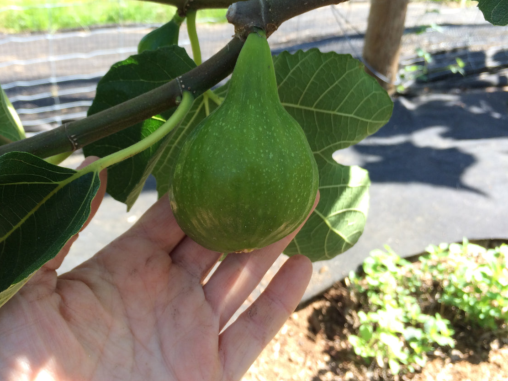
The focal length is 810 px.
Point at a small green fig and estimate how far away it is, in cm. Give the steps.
Pixel: (244, 165)
Opposite edges: (228, 252), (266, 38)
Size in the image = √((266 − 228)² + (252 − 38)²) = 217 px
Real size ≈ 8.1 cm
Depth = focal length × real size ÷ size in the image = 810 × 8.1 ÷ 217 = 30.2 cm
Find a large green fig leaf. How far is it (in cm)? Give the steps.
Pixel: (330, 130)
Opposite edges: (328, 53), (338, 253)
Size in the image = √((338 − 328)² + (253 − 53)²) = 200 px
Real size ≈ 9.8 cm
Depth = focal length × real size ÷ size in the image = 810 × 9.8 ÷ 200 = 39.7 cm
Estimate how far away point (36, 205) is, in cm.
30.4
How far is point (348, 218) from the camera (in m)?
0.414
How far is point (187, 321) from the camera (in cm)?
43.3
